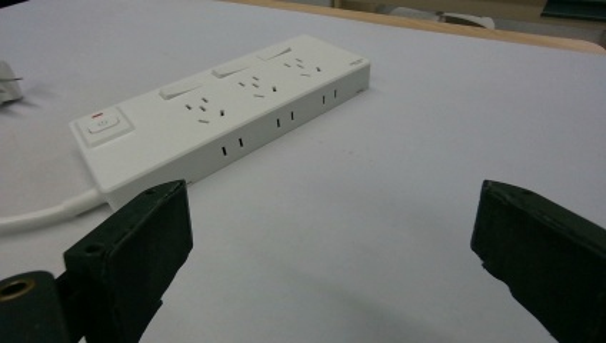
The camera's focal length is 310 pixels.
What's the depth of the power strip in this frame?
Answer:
7.9 inches
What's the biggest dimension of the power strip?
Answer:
8.1 inches
